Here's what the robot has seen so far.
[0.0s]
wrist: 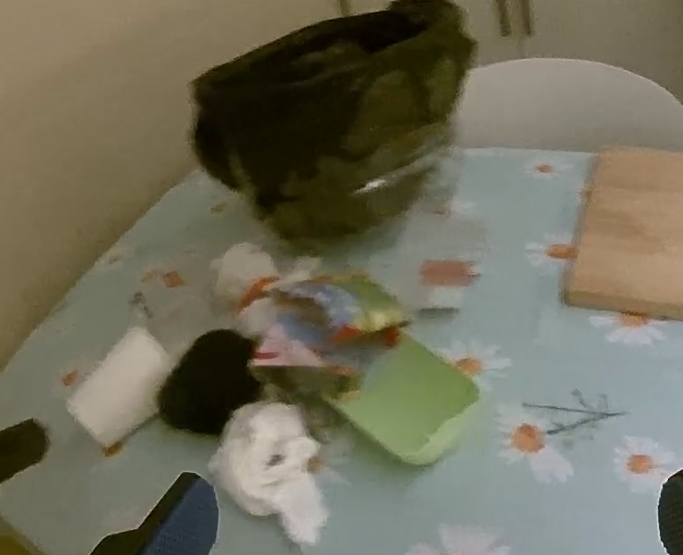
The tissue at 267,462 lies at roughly 33.5 centimeters from the camera.
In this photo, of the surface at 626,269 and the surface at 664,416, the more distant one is the surface at 626,269.
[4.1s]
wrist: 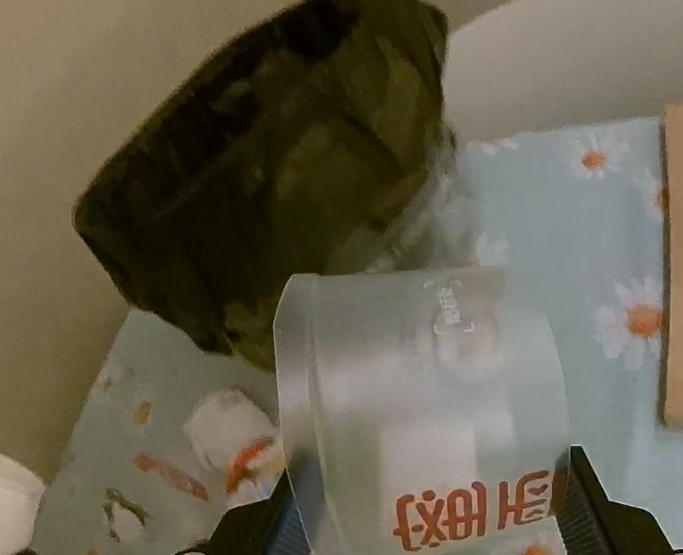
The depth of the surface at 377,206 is 27.9 centimeters.
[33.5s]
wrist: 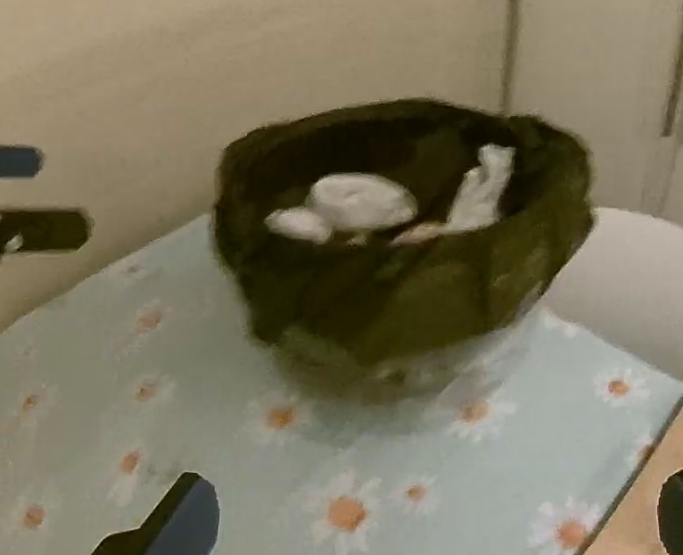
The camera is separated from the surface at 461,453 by 39.0 centimeters.
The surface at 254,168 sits 42.1 centimeters from the camera.
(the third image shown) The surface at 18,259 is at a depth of 58.2 centimeters.
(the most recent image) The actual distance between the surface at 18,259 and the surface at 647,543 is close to 69.1 centimeters.
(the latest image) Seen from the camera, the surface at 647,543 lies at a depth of 29.1 centimeters.
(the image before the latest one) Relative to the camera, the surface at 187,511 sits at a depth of 38.7 centimeters.
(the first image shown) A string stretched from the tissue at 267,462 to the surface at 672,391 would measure 27.2 centimeters.
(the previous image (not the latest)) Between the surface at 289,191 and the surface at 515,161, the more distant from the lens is the surface at 515,161.
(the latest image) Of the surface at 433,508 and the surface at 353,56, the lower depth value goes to the surface at 433,508.
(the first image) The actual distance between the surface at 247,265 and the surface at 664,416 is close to 35.8 centimeters.
